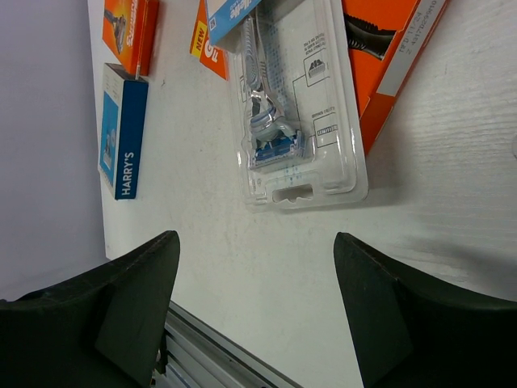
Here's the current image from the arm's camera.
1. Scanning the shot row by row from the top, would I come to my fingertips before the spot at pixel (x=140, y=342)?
yes
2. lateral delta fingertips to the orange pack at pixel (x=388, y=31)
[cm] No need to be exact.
6 cm right
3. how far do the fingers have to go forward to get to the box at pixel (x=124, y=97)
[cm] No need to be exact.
30 cm
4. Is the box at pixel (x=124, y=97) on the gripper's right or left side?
left
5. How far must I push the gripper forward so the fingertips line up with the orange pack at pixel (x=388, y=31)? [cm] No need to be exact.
6 cm
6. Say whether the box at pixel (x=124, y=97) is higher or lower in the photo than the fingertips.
higher
